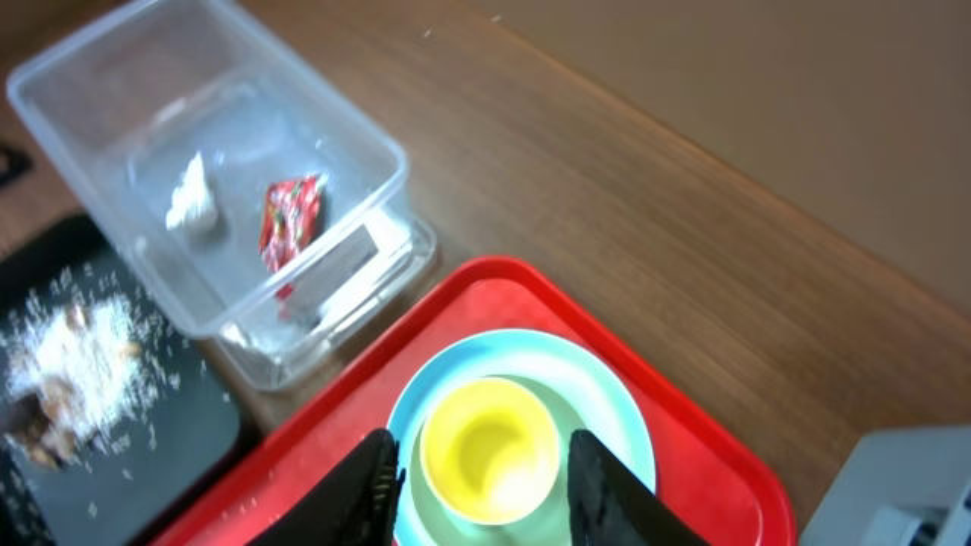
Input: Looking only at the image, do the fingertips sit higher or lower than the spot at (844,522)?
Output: higher
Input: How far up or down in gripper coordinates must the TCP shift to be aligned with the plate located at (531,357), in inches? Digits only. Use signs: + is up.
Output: -5.6
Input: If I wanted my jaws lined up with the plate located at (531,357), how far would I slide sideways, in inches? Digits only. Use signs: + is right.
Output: 1.5
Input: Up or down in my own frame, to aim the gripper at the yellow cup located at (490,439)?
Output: down
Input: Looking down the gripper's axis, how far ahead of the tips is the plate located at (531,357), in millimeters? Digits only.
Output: 242
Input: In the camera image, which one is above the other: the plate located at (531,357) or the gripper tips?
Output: the plate located at (531,357)
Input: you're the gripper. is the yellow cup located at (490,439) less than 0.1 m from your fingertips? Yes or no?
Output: no
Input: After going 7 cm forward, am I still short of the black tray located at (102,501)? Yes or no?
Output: yes
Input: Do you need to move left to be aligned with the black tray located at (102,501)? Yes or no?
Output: yes
